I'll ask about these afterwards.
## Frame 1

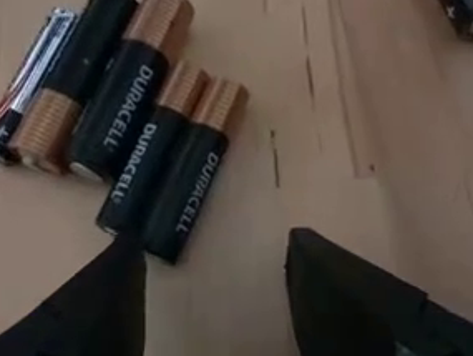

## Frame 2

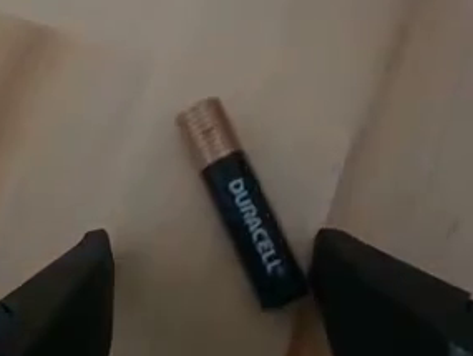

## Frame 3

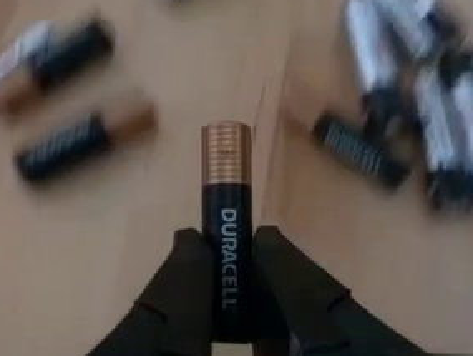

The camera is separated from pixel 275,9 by 7.9 in.
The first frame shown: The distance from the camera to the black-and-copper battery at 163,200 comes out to 4.5 in.
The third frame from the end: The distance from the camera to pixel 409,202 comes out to 4.6 in.
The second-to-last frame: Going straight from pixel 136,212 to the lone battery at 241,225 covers 0.9 in.
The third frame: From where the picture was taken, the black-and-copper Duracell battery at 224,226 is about 3.9 in away.
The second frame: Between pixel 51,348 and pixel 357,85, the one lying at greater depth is pixel 357,85.
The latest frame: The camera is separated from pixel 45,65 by 7.0 in.
